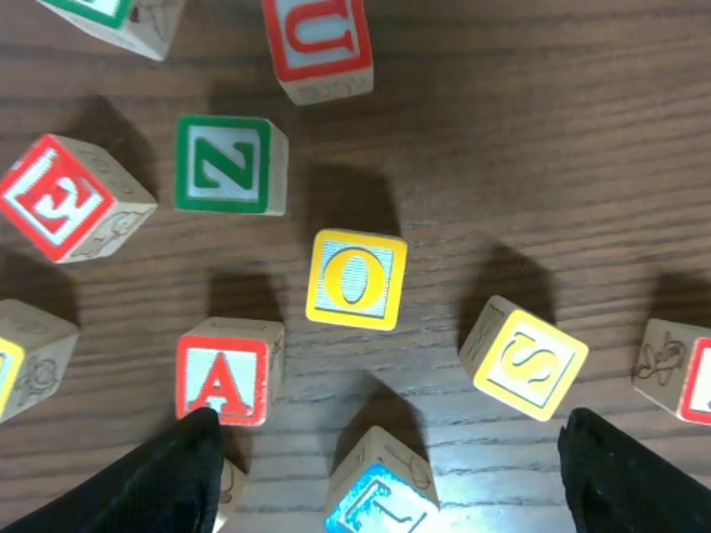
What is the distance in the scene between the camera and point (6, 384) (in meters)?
0.161

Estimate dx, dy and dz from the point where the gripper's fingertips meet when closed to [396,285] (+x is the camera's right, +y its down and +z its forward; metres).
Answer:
(0.008, -0.028, 0.058)

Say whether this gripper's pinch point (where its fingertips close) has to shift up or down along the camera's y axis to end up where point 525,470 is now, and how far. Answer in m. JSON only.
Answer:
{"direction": "down", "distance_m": 0.048}

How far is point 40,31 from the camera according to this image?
18.0cm

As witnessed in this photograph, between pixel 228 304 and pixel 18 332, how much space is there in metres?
0.068

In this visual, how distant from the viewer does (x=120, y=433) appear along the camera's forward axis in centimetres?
19.3

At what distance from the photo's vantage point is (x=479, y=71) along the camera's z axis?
0.575 ft

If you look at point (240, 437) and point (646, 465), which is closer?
point (646, 465)

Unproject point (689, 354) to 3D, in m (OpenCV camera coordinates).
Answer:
(0.112, 0.030, 0.153)

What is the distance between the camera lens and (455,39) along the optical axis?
6.87 inches

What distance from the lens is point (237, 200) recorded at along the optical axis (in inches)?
6.01

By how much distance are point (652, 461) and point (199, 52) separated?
7.24 inches

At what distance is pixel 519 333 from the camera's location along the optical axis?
0.154 metres

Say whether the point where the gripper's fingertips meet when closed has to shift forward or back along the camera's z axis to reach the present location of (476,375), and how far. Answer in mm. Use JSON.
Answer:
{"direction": "forward", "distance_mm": 61}

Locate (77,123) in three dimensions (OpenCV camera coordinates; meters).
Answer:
(-0.102, -0.053, 0.183)

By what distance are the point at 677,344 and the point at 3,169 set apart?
25.2 centimetres

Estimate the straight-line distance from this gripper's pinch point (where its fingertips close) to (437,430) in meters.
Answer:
0.102

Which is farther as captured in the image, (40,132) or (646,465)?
(40,132)

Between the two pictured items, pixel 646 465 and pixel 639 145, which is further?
pixel 639 145

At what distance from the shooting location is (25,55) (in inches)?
7.13

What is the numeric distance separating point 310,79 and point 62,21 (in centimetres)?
10.1

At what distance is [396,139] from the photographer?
0.179m

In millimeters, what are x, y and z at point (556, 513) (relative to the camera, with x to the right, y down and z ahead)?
(82, 101, 190)

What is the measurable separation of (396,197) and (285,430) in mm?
100

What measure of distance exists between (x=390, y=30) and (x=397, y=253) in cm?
8.6
